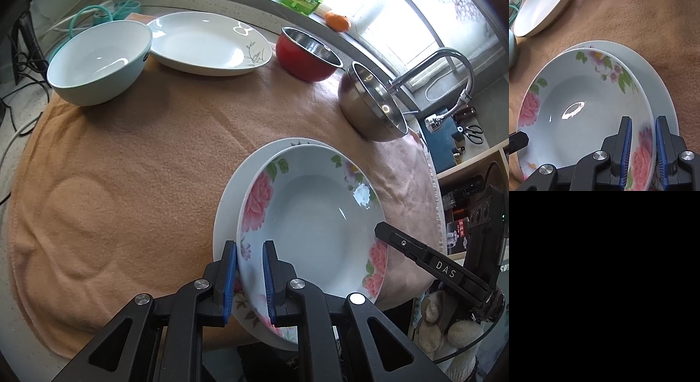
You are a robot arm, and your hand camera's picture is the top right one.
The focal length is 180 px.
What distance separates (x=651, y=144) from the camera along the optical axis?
113mm

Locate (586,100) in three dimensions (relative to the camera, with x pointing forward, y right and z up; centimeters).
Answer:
(19.0, -1.9, -0.6)

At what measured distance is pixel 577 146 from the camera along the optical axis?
18.9 centimetres

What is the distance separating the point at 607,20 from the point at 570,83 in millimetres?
94

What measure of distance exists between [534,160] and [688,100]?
18.8 centimetres

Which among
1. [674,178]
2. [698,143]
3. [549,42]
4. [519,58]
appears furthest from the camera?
[519,58]

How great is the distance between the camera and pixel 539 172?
0.246 feet

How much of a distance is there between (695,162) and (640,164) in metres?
0.059

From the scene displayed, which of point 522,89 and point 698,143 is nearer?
point 698,143

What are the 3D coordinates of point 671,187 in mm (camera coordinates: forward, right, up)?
(66, 27, -41)

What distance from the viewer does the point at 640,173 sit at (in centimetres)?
11.8

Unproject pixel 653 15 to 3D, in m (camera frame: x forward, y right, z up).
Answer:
(0.179, 0.053, 0.090)

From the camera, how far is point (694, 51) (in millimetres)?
146

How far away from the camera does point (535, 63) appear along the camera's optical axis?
290mm

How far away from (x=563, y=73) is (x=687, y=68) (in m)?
0.134

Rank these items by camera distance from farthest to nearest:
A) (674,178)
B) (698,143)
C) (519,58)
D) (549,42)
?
(519,58) > (549,42) > (698,143) > (674,178)

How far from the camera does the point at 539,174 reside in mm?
74

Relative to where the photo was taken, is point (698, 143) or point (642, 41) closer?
point (698, 143)

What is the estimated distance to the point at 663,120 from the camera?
11.0 centimetres

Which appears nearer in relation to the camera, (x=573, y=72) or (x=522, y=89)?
(x=573, y=72)

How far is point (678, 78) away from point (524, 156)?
20.0 centimetres

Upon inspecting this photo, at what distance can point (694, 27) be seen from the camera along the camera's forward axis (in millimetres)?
150

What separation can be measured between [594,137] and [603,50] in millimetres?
85
